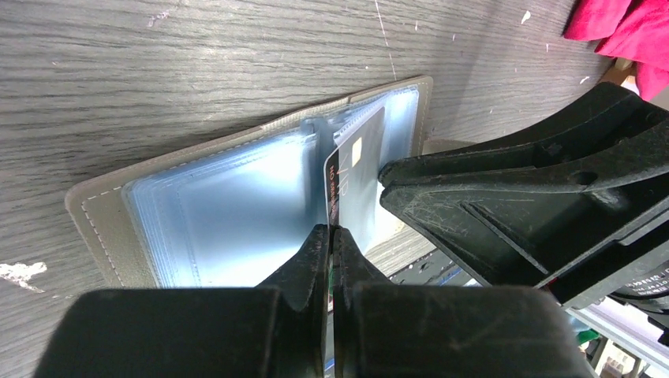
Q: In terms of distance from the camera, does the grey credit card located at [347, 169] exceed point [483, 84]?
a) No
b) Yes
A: a) No
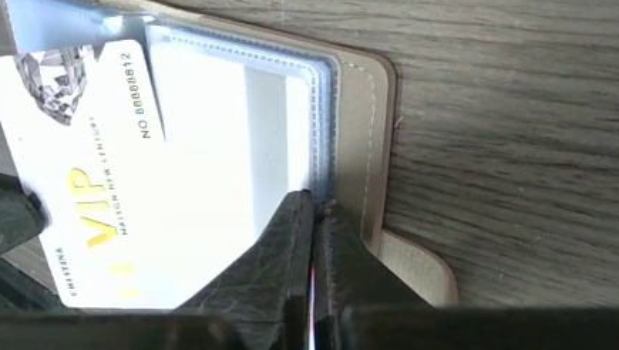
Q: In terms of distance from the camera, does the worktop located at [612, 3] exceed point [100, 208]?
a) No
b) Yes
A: a) No
